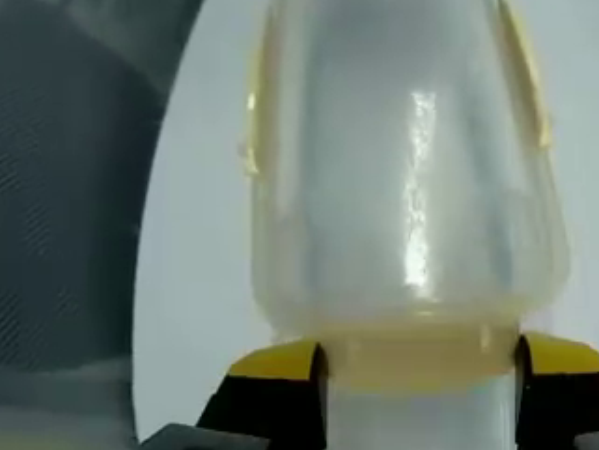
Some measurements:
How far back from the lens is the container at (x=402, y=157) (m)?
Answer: Approx. 0.167 metres.
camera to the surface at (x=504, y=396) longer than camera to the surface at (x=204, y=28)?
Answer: No.
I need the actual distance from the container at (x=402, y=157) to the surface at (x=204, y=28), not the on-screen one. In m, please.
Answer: Approx. 0.225 metres.
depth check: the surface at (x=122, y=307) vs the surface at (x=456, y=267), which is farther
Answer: The surface at (x=122, y=307).
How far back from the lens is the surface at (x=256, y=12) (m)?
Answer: Approx. 0.287 metres.
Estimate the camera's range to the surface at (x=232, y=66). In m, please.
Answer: Approx. 0.275 metres.
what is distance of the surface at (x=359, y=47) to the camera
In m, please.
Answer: Approx. 0.187 metres.
